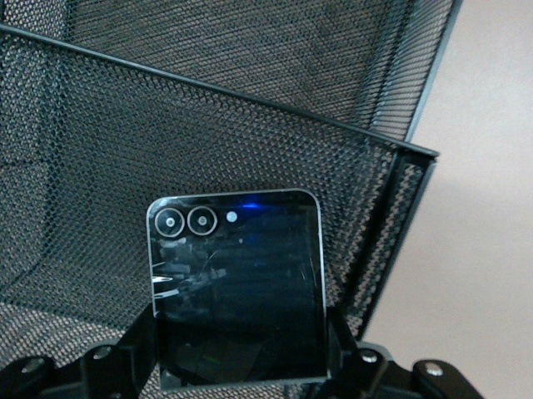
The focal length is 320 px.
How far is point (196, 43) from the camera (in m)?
0.252
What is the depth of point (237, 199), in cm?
13.9
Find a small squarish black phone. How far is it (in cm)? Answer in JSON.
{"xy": [237, 287], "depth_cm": 14.0}
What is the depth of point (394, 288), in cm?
30.9
